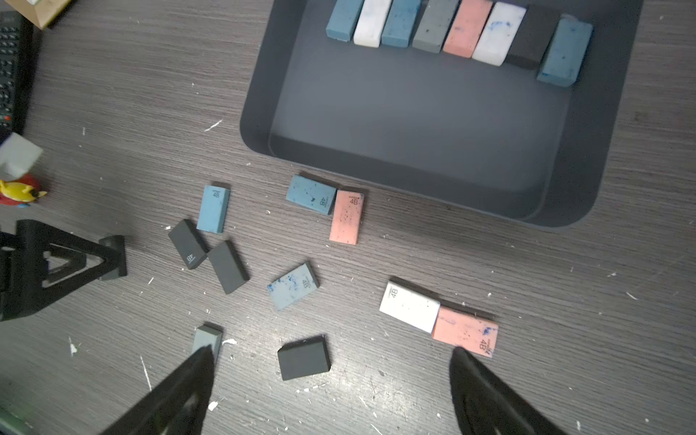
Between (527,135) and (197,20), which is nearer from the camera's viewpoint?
(527,135)

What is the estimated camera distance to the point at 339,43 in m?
0.24

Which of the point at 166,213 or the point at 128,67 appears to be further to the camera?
the point at 128,67

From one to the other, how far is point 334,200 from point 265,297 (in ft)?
0.37

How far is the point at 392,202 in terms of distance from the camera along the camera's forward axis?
0.22 metres

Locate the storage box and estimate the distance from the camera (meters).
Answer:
[414,124], 0.221 meters

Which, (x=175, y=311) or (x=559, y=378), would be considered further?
(x=175, y=311)

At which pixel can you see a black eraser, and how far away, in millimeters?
(303, 357), 219 millimeters

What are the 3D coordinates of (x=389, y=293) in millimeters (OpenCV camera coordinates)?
(44, 59, 208)

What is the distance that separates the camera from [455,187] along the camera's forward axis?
21.0 cm

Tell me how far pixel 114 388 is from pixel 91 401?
0.04m

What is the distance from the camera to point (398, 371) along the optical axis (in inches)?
8.27

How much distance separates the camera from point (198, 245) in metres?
0.25

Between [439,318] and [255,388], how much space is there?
0.18m

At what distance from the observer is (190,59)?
0.938ft

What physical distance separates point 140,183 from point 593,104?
1.422 feet

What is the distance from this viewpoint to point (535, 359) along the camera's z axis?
0.19 m

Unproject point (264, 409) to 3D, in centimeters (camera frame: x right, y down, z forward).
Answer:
(-7.0, 16.9, 23.2)

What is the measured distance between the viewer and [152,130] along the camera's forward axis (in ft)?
0.95
